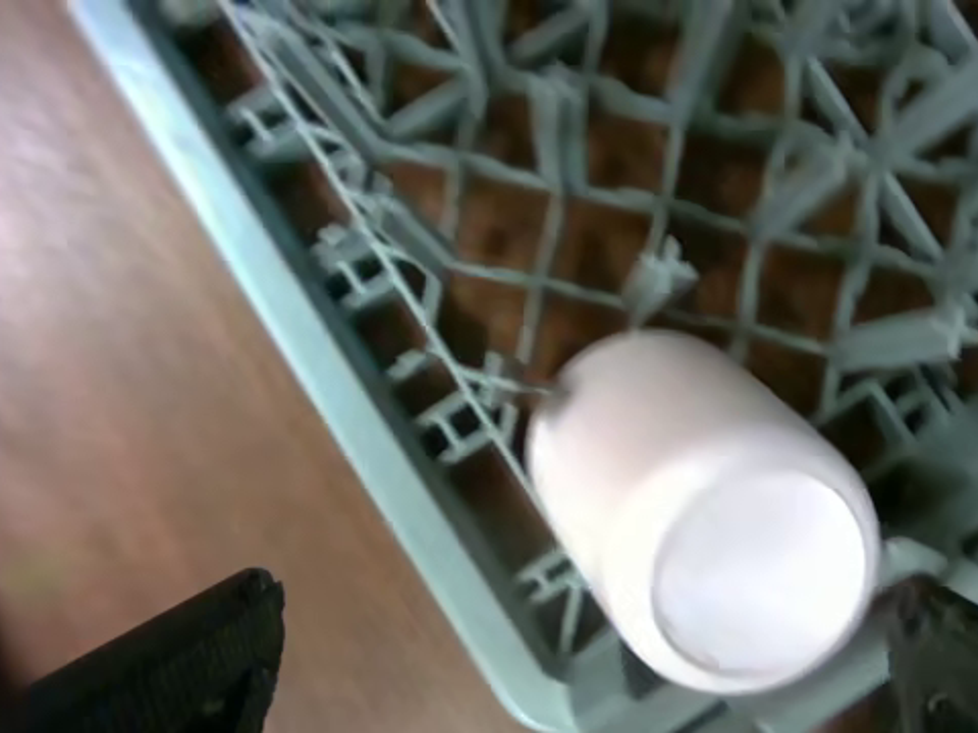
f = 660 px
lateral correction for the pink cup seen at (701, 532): right
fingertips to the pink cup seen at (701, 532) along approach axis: 0.035 m
